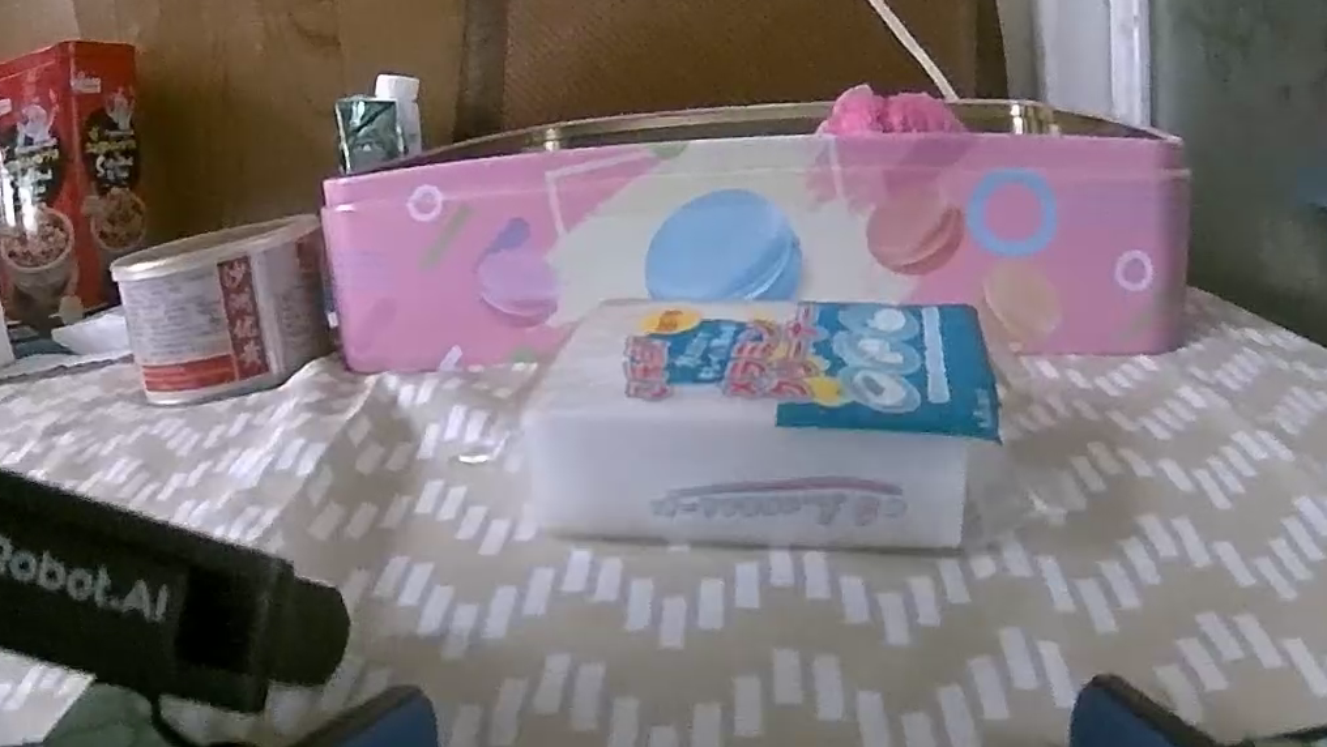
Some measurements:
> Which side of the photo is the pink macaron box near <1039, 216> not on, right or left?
Left
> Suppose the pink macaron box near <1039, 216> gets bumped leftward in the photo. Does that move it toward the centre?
Yes
